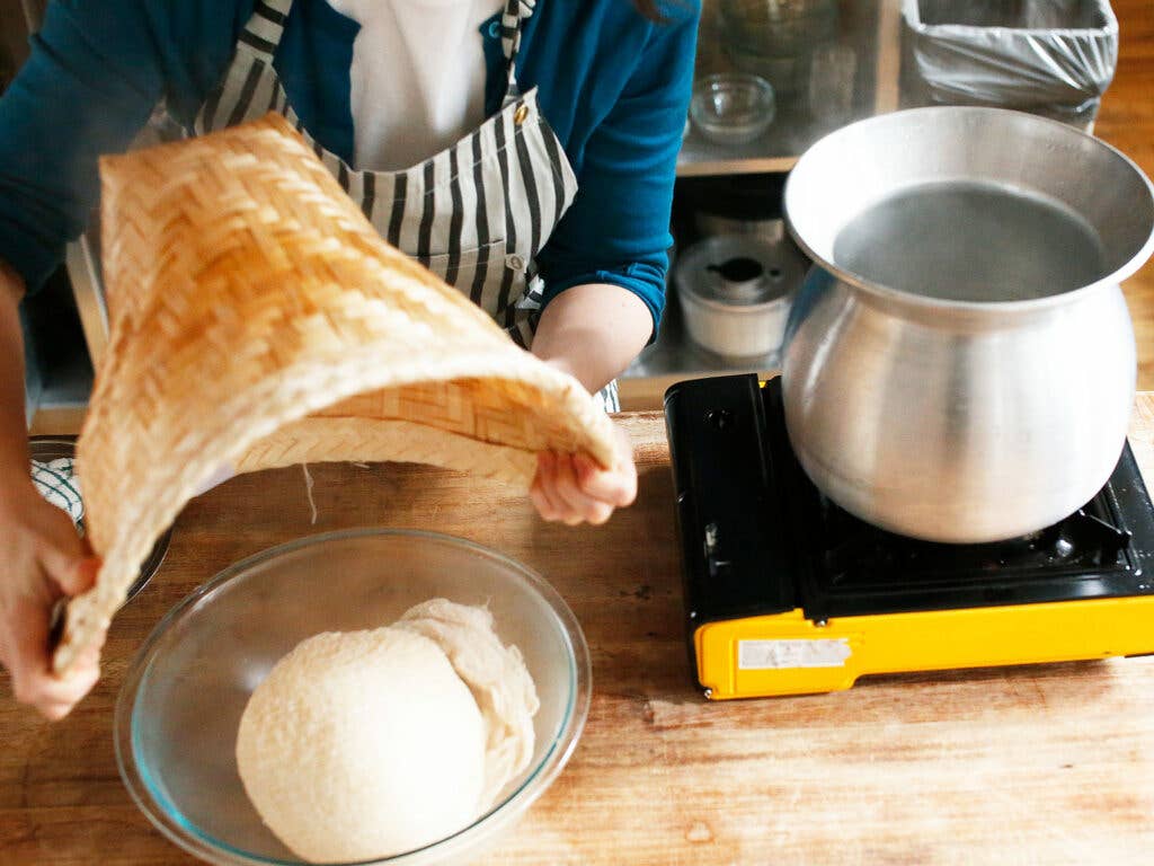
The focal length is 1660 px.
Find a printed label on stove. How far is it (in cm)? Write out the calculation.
Position in the image: (793, 654)
Opposite edges: (737, 656), (852, 652)
Size in the image = √((852 − 737)² + (656 − 652)²) = 115 px
Physical size ≈ 7.7 cm
Depth = focal length × physical size ÷ size in the image = 1660 × 7.7 ÷ 115 = 111.1 cm
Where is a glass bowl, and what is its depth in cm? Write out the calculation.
Position in the image: (731, 107)
Opposite edges: (689, 109), (774, 105)
Size in the image = √((774 − 689)² + (109 − 105)²) = 85 px
Physical size ≈ 9.9 cm
Depth = focal length × physical size ÷ size in the image = 1660 × 9.9 ÷ 85 = 193.3 cm
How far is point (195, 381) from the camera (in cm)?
91.6
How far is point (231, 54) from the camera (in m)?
1.28
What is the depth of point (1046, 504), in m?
1.08
